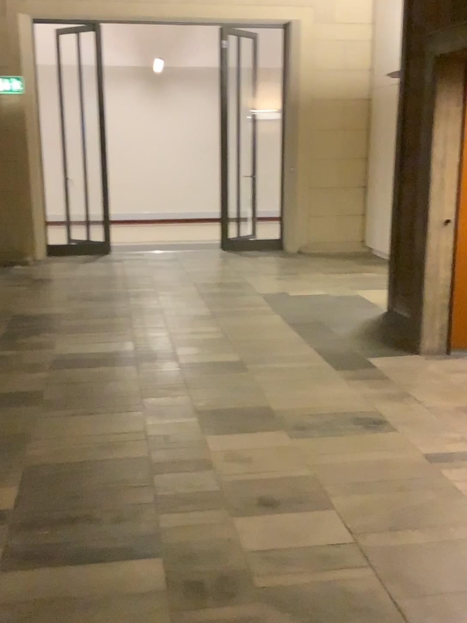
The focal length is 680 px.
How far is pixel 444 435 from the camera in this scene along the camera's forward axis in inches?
146

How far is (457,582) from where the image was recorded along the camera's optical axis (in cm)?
248

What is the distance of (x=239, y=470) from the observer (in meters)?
3.30

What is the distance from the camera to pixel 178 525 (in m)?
2.82

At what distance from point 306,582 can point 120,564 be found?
68cm

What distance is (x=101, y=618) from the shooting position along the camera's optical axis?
2266mm

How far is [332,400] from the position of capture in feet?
13.8

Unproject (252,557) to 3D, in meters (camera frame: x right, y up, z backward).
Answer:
(0.07, -0.92, -2.61)

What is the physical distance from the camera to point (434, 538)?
276 cm

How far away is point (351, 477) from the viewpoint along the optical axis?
3.25 meters

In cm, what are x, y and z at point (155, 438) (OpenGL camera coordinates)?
(-41, -67, -363)

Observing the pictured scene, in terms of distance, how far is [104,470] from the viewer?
129 inches

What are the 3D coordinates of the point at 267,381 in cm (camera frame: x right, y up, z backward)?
(23, -46, -454)
